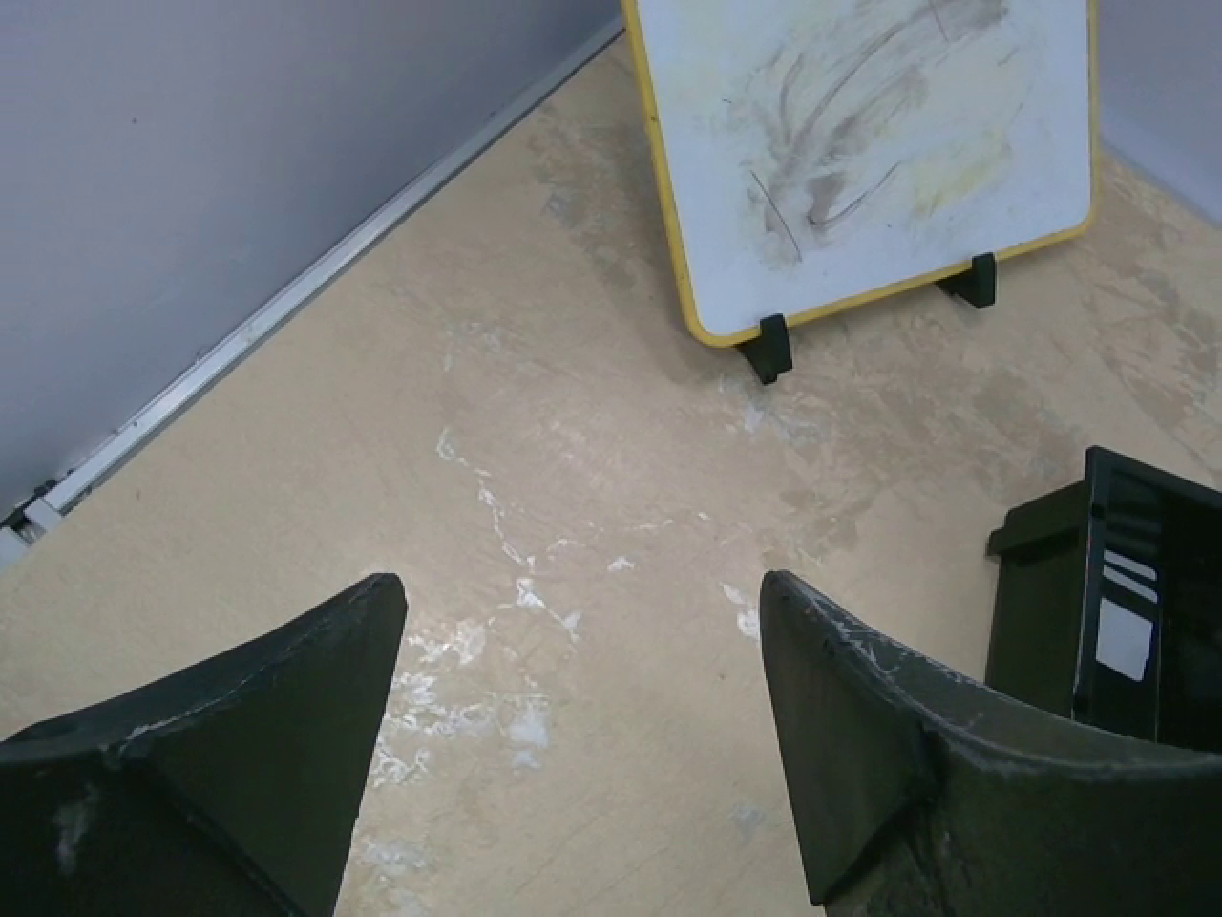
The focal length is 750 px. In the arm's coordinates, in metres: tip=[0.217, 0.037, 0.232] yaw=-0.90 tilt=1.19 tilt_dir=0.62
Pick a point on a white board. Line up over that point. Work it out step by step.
White board: at (850, 148)
Where the gripper would land: (528, 678)
Error right in the image: about 0.155 m
Error up in the image: about 0.268 m
Image right, in the arm's axes = (cos(yaw), sin(yaw)) = (cos(-0.90), sin(-0.90)) = (0.622, -0.783)
Image up, in the arm's axes = (-sin(yaw), cos(yaw)) = (0.783, 0.622)
Move = error right * image right + error up * image up = 0.155 * (0.622, -0.783) + 0.268 * (0.783, 0.622) = (0.306, 0.045) m
New position = tip + move = (0.217, 0.037) + (0.306, 0.045) = (0.523, 0.082) m
Distance to move = sqrt(0.306^2 + 0.045^2) = 0.309 m
Lined up before the move (within 0.02 m)? 0.309 >= 0.02, so no
